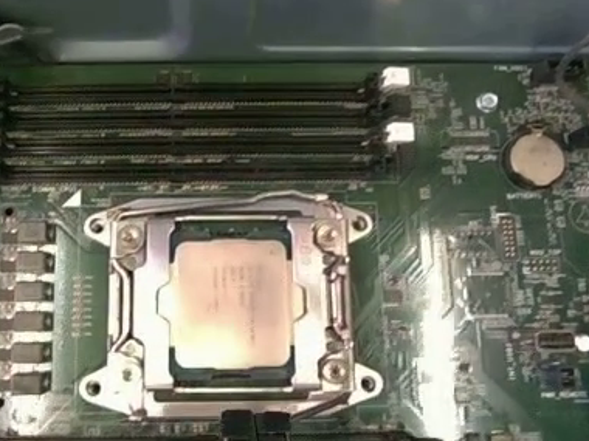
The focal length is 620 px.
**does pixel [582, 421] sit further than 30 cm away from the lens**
No.

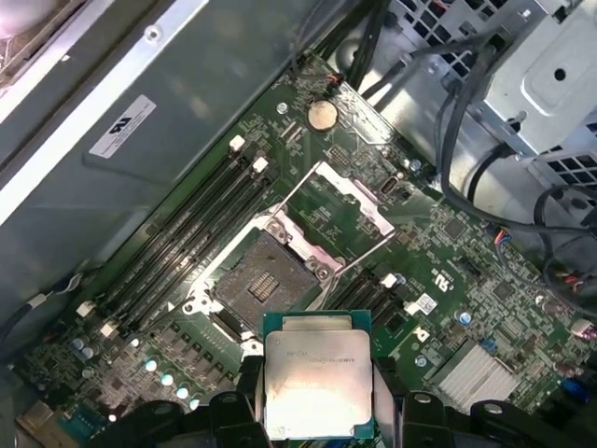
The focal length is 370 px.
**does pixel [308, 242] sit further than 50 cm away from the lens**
No.

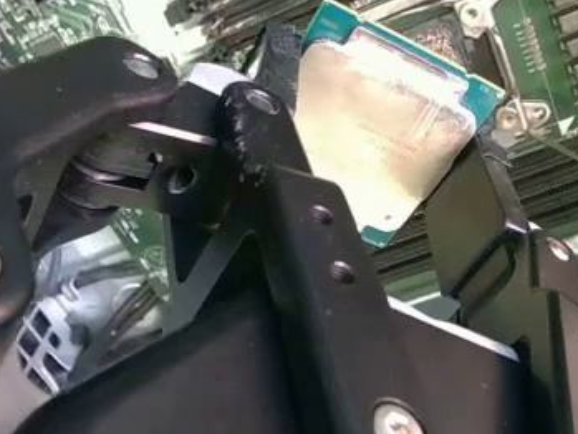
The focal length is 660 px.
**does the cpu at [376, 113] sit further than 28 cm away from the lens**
No.

